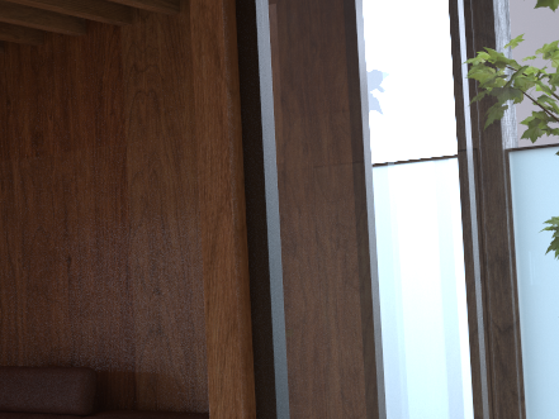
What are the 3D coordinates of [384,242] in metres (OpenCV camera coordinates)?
(0.24, 0.07, 2.57)

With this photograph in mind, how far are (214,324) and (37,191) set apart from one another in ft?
9.39

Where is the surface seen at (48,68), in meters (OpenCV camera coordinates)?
(-1.11, -0.68, 5.34)

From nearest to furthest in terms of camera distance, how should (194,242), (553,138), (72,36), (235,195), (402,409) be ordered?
(553,138), (402,409), (235,195), (194,242), (72,36)

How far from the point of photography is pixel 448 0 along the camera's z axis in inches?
98.3

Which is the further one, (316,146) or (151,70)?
(151,70)

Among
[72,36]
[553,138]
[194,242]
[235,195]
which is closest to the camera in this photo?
[553,138]

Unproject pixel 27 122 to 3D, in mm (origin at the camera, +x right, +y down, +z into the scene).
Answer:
(-1231, -427, 5419)

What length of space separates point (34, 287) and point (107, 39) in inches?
49.1

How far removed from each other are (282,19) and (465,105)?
0.53m

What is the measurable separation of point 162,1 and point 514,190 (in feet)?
9.01

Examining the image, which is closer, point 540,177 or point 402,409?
point 540,177

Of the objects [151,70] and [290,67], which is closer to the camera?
[290,67]

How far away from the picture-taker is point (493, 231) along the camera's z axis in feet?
7.97

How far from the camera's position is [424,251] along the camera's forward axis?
252 centimetres

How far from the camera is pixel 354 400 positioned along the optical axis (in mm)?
2605

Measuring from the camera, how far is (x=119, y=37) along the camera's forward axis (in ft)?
16.7

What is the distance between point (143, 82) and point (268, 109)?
7.75ft

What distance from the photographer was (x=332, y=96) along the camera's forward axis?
2.65 metres

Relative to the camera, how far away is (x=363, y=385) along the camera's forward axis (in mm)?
2593

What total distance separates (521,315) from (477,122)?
16.7 inches

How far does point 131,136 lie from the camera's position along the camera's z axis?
199 inches

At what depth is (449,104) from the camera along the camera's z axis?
8.17 ft
